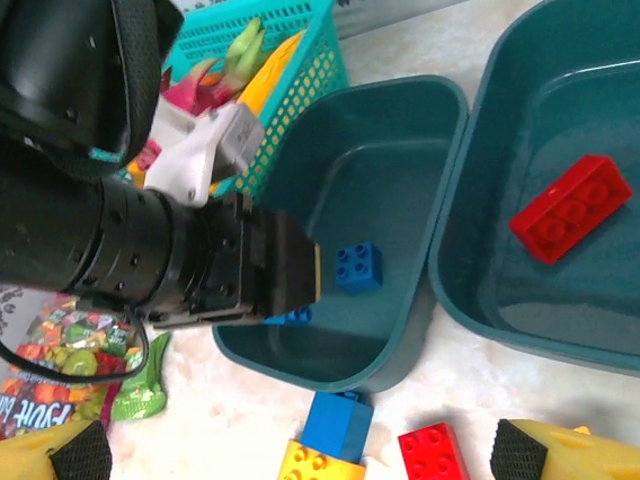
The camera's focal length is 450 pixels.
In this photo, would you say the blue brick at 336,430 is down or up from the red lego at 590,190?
down
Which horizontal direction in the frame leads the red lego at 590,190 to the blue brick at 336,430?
left
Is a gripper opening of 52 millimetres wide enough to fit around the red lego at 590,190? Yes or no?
yes
